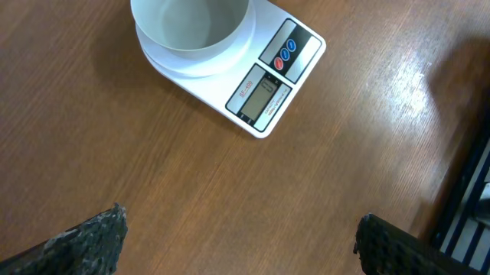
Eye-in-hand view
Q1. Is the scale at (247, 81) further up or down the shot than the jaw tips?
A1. In the shot, the scale at (247, 81) appears further up.

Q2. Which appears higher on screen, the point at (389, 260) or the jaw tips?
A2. The jaw tips are higher in the camera image.

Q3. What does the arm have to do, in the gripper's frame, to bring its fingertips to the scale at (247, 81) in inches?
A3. Approximately 0.1 inches right, 0.1 inches up and 9.0 inches forward.

